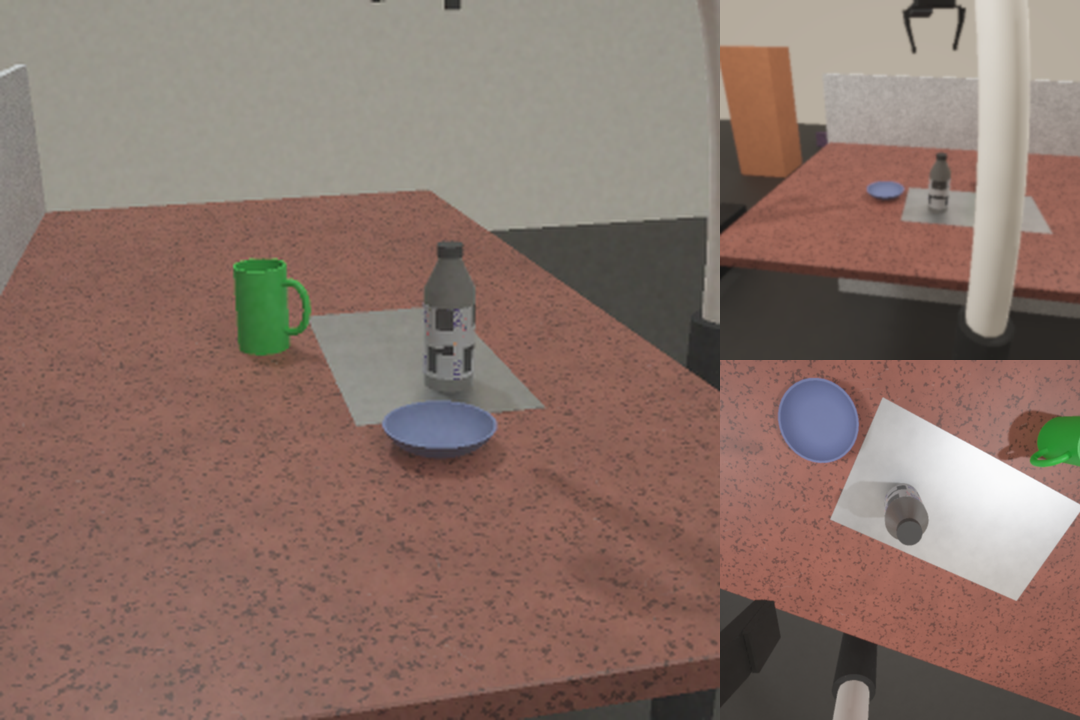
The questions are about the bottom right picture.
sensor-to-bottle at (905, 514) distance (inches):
14.4
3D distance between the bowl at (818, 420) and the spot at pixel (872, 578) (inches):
10.9
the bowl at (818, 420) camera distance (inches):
17.7
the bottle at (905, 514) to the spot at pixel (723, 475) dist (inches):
12.3
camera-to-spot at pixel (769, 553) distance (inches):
20.7
